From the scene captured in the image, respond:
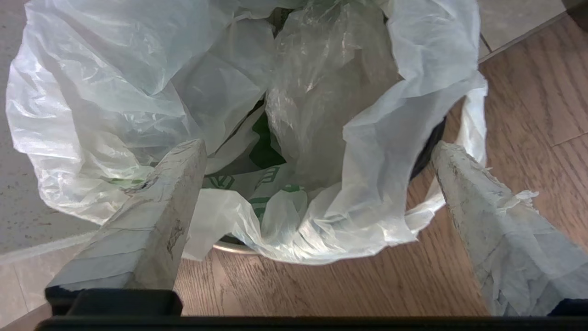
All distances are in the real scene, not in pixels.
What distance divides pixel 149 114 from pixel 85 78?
0.031m

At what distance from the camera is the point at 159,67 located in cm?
15.2

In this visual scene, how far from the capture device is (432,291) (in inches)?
15.60

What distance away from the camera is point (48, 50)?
128mm

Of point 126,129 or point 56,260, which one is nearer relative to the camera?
point 126,129

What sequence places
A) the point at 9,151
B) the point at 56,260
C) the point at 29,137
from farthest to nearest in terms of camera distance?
the point at 56,260 → the point at 9,151 → the point at 29,137

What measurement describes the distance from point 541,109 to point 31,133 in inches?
18.21

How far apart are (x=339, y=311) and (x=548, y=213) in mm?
306

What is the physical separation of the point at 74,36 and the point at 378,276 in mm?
427

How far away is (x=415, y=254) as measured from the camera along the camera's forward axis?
1.332 ft

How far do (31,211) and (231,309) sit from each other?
35.1 cm

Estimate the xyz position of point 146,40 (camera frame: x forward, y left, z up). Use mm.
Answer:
(146, 75, 63)

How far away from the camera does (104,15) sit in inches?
5.45

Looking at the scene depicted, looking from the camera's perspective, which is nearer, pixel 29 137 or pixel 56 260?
pixel 29 137

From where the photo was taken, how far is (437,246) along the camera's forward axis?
0.393 m

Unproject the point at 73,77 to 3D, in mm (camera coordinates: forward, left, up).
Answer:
(134, 102, 40)

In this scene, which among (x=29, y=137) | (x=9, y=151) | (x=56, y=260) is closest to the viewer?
(x=29, y=137)

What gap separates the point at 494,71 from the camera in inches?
14.16

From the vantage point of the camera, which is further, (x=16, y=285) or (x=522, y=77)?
(x=16, y=285)

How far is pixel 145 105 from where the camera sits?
152 mm

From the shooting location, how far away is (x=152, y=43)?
5.83 inches

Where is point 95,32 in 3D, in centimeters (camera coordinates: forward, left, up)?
(13.6, 9.3, 6.2)

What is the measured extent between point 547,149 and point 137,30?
1.392 feet
